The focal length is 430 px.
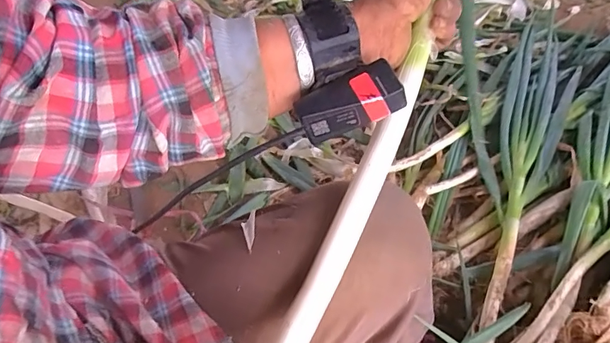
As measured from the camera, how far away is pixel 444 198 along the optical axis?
0.767m

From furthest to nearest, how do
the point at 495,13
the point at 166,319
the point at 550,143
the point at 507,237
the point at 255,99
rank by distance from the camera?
the point at 495,13 → the point at 550,143 → the point at 507,237 → the point at 166,319 → the point at 255,99

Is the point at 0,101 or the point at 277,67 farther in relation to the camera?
the point at 277,67

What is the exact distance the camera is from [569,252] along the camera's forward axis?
2.112 feet

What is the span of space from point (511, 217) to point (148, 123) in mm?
626

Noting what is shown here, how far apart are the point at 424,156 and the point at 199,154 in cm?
61.1

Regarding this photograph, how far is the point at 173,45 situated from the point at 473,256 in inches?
23.60

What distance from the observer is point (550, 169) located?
750mm

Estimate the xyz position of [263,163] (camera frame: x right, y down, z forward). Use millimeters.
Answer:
(-86, -17, 891)

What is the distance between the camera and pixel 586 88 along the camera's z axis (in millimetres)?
869

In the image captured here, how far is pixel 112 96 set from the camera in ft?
0.793

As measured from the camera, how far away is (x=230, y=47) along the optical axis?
0.845 ft

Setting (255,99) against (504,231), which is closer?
(255,99)

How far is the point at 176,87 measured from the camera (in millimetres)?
243

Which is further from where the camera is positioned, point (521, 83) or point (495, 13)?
point (495, 13)

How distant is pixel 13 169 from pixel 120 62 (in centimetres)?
7.9

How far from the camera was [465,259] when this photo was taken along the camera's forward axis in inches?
27.18

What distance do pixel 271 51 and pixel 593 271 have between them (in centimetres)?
63.8

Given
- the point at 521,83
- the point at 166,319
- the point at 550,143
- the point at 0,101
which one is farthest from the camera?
the point at 521,83

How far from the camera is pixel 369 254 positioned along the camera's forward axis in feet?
0.903

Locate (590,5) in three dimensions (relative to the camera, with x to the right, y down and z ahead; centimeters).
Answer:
(75.0, -43.6, 112.9)

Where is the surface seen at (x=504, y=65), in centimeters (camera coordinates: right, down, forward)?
(44.3, -23.5, 95.8)

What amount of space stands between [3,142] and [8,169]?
0.062ft
